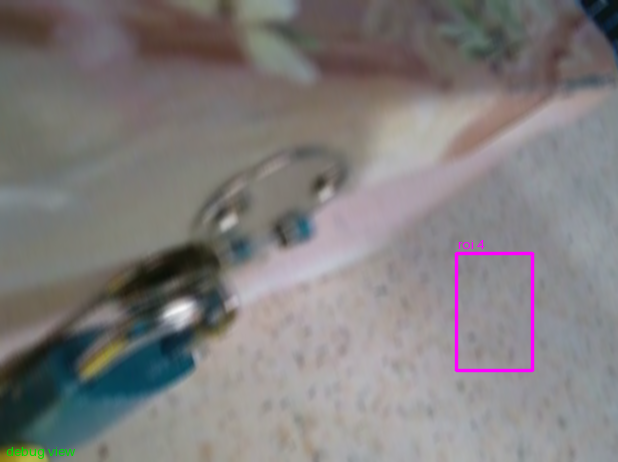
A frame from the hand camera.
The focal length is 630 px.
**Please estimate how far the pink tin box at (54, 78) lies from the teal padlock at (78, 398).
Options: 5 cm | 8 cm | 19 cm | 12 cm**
5 cm

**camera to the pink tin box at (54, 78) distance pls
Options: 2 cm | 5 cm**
5 cm

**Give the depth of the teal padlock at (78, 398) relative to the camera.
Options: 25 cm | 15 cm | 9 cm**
9 cm

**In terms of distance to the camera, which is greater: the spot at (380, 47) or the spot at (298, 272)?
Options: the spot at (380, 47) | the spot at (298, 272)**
the spot at (298, 272)

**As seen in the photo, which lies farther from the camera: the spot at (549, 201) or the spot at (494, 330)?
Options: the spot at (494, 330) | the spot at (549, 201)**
the spot at (549, 201)

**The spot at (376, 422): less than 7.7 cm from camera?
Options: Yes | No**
No

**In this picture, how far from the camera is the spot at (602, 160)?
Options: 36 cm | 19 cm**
36 cm

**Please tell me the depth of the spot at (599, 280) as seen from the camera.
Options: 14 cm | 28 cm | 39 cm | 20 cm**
28 cm

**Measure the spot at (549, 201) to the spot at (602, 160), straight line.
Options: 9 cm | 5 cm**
9 cm

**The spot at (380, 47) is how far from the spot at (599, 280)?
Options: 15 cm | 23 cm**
23 cm

